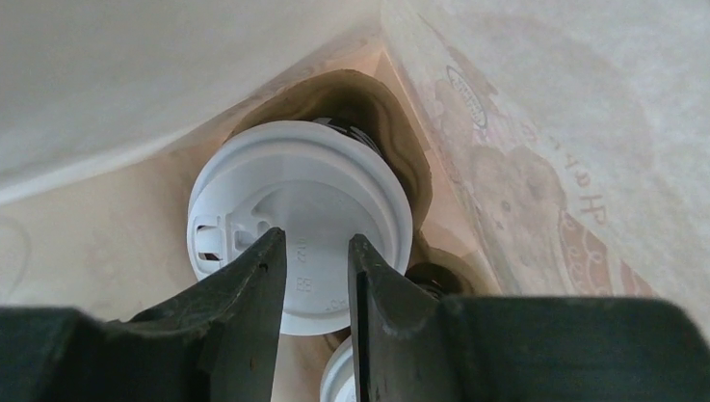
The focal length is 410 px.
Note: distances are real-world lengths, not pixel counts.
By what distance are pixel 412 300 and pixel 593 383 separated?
5.4 cm

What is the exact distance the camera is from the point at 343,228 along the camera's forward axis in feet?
0.489

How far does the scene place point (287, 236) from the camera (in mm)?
149

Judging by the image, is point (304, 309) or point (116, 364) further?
point (304, 309)

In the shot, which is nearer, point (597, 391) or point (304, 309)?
point (597, 391)

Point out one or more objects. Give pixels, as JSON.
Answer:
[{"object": "lidded coffee cup", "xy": [300, 186]}, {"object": "paper bag", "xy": [554, 104]}]

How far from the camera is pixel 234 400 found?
78 mm

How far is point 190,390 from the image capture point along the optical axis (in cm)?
5.7

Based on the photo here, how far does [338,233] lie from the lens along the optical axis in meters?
0.150

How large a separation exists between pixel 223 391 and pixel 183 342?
0.024 m

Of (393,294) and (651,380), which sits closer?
(651,380)

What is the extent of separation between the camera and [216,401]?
6.6 centimetres

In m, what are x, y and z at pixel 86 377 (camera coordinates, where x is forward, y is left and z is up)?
(0.037, 0.025, -0.016)

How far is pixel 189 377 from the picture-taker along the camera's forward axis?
5.5cm

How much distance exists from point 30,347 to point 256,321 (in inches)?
2.74

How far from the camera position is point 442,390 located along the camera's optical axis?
3.5 centimetres

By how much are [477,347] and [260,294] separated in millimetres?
77

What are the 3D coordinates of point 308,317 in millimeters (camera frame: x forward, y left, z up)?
(161, 18, -45)
